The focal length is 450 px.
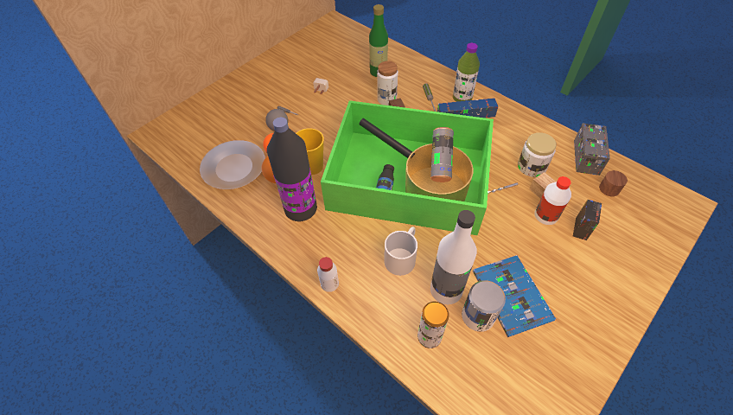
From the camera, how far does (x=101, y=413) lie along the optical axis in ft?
4.97

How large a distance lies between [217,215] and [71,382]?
0.95 metres

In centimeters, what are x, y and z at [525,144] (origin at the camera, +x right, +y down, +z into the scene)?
(42.6, -16.7, 120.6)

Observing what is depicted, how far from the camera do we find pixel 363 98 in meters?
1.46

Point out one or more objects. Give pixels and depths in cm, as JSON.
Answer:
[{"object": "bottle", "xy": [454, 261], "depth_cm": 88.3}, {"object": "plate", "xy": [232, 164], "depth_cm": 129.6}, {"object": "can", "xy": [442, 155], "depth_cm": 113.6}, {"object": "jar", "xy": [386, 82], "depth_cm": 135.1}]

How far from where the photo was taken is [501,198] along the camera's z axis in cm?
121.0

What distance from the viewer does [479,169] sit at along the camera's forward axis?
1.27 m

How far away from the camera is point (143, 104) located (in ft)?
4.48

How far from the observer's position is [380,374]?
157.0 cm

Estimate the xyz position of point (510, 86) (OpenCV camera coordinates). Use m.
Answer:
(0.776, -0.650, 2.434)

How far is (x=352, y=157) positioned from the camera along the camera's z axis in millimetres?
1302

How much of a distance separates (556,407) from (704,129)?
1996 mm

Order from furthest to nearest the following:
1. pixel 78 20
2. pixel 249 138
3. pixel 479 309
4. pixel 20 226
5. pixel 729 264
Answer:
1. pixel 20 226
2. pixel 729 264
3. pixel 249 138
4. pixel 78 20
5. pixel 479 309

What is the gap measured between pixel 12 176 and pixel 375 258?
78.83 inches

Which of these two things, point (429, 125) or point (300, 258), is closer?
point (300, 258)

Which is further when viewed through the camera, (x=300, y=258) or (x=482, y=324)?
(x=300, y=258)

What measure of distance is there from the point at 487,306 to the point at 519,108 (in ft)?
2.45

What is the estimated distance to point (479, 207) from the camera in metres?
1.05
